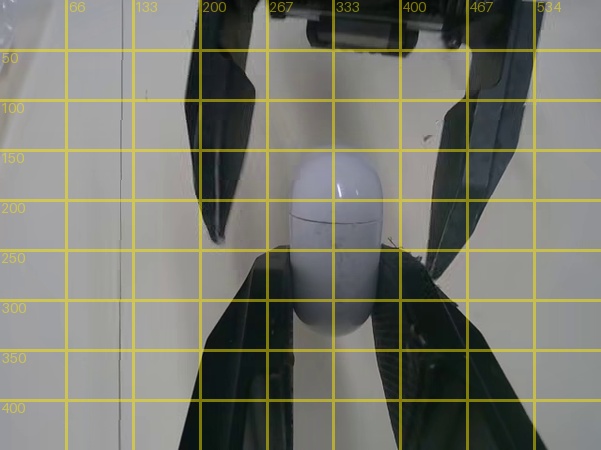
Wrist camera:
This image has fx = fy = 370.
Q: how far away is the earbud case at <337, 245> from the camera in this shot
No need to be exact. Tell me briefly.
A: The depth is 3 inches.
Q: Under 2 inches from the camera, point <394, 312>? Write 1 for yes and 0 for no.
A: 0
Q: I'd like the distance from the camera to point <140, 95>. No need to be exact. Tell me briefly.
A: Looks like 12 inches.
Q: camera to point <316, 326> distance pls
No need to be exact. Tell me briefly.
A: 3 inches, roughly.
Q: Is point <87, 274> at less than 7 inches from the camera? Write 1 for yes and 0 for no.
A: 0
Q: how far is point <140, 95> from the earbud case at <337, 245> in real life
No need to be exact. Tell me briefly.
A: roughly 12 inches
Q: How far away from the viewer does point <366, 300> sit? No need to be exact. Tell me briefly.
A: Roughly 3 inches from the viewpoint.
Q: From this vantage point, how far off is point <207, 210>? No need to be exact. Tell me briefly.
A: I'd estimate 4 inches.
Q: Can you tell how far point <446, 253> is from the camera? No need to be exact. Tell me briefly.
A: Point <446, 253> sits about 4 inches away.
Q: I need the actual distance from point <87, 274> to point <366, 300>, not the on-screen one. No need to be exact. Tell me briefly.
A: Straight line: 9 inches.
